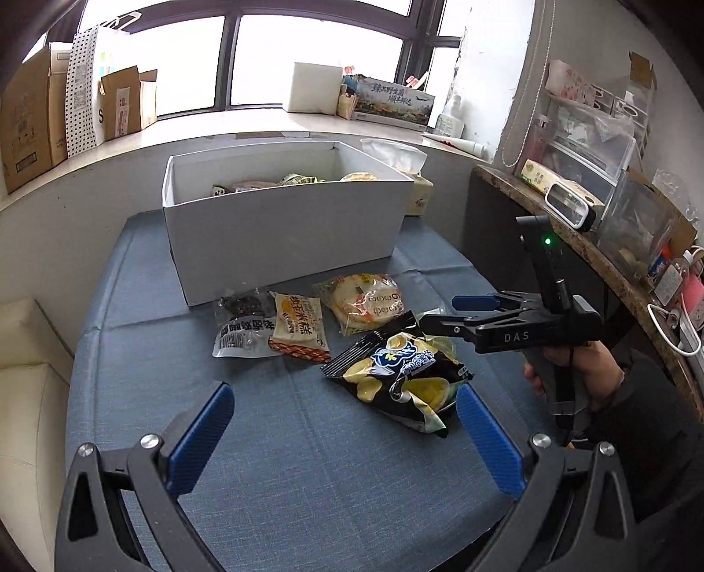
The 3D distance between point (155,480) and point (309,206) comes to 26.0 centimeters.
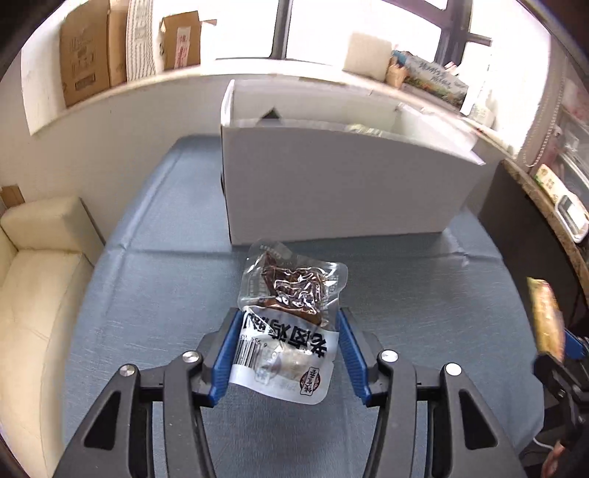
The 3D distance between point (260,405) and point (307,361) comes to 7.6 centimeters.
